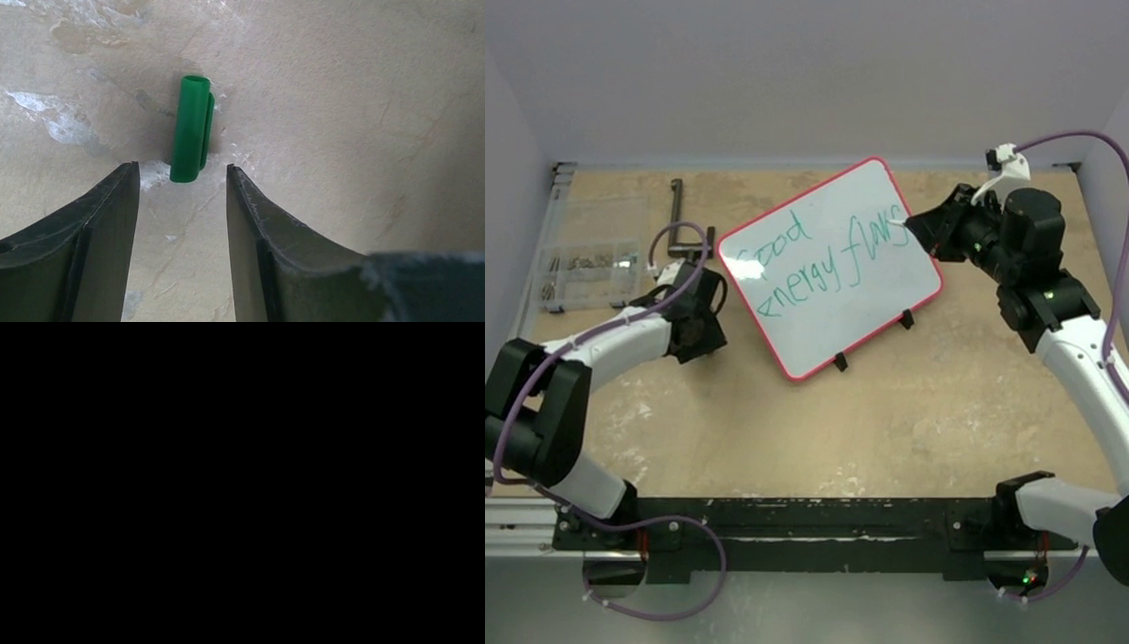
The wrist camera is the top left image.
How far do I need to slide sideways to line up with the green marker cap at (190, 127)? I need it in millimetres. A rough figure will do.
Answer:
4 mm to the right
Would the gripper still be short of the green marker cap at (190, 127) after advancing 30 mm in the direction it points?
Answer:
nope
